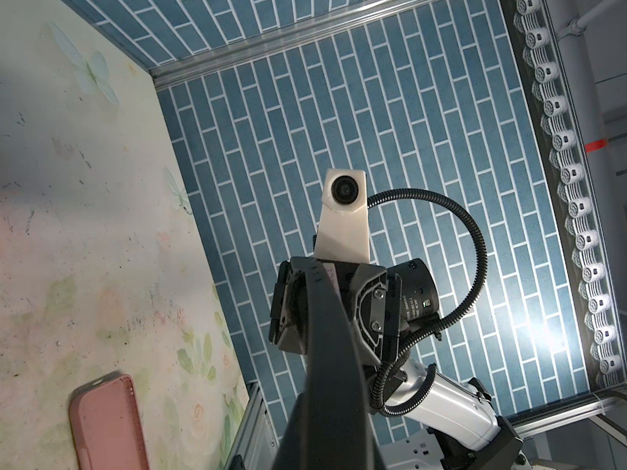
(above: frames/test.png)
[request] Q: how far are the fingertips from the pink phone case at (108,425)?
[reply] 32.9 centimetres
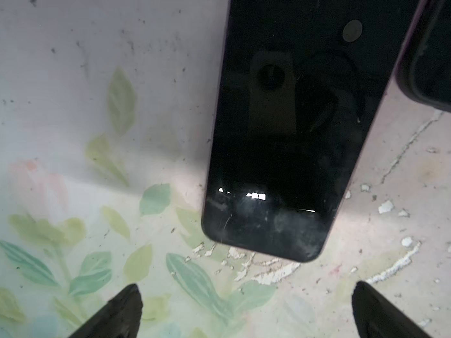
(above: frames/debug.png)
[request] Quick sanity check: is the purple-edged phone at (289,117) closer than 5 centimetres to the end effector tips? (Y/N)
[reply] N
